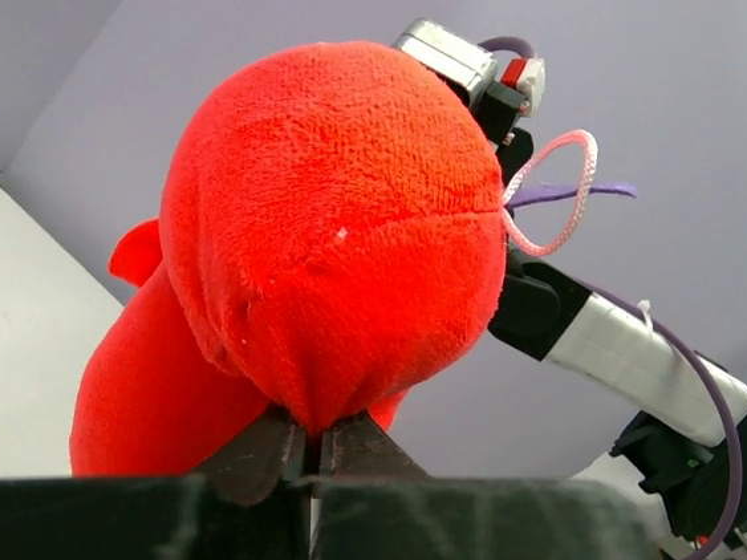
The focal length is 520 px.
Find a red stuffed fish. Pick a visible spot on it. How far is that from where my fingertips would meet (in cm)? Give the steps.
Where the fingertips would meet: at (323, 382), depth: about 14.9 cm
Red stuffed fish: at (317, 266), depth: about 9.4 cm
Forward = object depth - fingertip depth = 9.4 - 14.9 = -5.5 cm
Right of the fingertips: about 0.1 cm
Down from the fingertips: about -2.7 cm
Distance = sqrt(forward^2 + right^2 + down^2) = sqrt((-5.5)^2 + 0.1^2 + (-2.7)^2) = 6.1 cm
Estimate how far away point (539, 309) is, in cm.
31.3
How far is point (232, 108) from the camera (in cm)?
10.5
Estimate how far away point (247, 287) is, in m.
0.095
